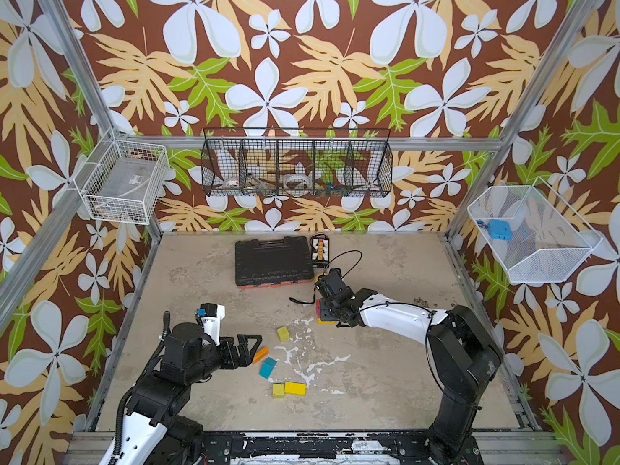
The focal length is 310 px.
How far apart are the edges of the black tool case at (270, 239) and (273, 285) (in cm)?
21.0
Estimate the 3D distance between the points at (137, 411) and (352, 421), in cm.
53.9
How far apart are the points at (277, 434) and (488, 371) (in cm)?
52.2
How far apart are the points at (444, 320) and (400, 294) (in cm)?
53.1
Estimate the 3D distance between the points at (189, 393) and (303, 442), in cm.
37.0
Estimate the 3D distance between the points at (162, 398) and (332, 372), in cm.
50.7
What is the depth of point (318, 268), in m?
1.122
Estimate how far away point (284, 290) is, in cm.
105.2
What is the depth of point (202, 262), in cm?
114.0
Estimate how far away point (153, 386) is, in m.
0.532
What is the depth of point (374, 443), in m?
0.774
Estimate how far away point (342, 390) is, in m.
0.850
